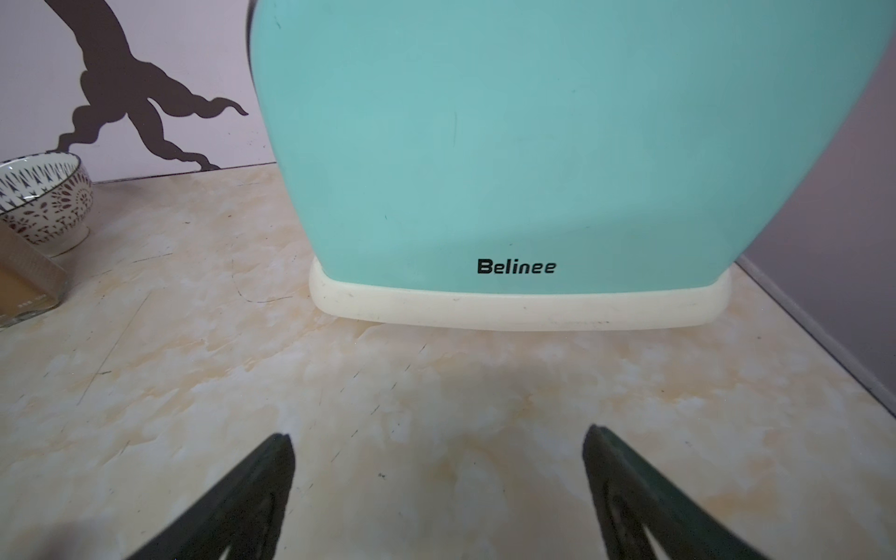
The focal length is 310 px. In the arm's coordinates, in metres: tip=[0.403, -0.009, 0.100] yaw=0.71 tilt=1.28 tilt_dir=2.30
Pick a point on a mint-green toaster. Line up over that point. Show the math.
Mint-green toaster: at (508, 145)
Spot straight below the gripper: (448, 514)
Gap right in the image ≈ 0.032 m
Gap up in the image ≈ 0.097 m
Image right, in the arm's axes = (cos(yaw), sin(yaw)) = (cos(0.71), sin(0.71)) = (0.758, 0.652)
Image up, in the arm's axes = (-sin(yaw), cos(yaw)) = (-0.652, 0.758)
Move = gap right · image right + gap up · image up = 0.032 · (0.758, 0.652) + 0.097 · (-0.652, 0.758) = (-0.039, 0.094) m
Target = tip + move = (0.403, -0.009) + (-0.039, 0.094) = (0.364, 0.085) m
Length of the move = √((-0.039)² + 0.094²) = 0.102 m
Lined up to begin with (within 0.02 m)? 0.102 ≥ 0.02, so no
